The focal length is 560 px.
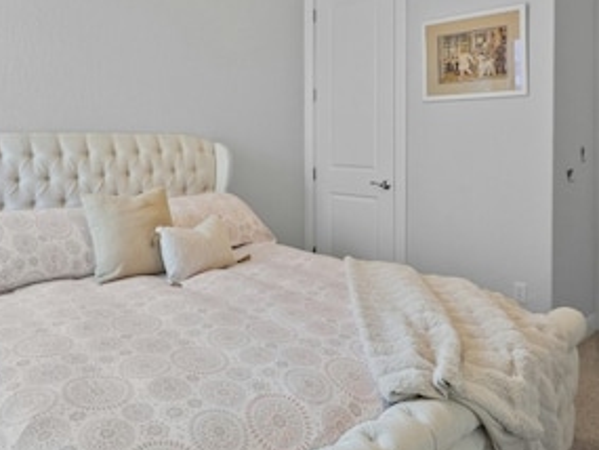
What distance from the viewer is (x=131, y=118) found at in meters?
3.19

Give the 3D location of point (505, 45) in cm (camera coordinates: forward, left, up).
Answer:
(333, -120, 108)

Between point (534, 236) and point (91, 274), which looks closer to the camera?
point (91, 274)

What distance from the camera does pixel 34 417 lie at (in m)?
1.23

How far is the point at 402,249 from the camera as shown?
396 cm

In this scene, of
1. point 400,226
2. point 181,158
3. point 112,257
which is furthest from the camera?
point 400,226

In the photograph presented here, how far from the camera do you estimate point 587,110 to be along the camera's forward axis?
142 inches

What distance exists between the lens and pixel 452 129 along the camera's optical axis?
3.63 m

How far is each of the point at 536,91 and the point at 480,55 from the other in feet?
1.32

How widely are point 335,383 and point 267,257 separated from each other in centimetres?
131

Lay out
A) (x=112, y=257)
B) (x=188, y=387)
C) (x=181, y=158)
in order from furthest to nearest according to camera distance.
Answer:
(x=181, y=158), (x=112, y=257), (x=188, y=387)

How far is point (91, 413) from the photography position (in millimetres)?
1255

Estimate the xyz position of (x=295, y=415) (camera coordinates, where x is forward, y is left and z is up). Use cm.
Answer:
(136, 2, -42)

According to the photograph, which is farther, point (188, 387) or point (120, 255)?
point (120, 255)

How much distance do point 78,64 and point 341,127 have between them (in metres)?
2.00

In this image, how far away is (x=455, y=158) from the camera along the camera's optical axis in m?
3.66

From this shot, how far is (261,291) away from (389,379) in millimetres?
831

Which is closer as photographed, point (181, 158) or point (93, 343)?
point (93, 343)

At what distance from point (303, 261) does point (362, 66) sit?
75.0 inches

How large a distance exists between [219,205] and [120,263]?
861 millimetres

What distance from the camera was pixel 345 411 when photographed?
1.43 m

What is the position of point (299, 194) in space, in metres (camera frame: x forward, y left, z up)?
(4.41, 0.02, 0.27)

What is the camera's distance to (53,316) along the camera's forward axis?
71.5 inches
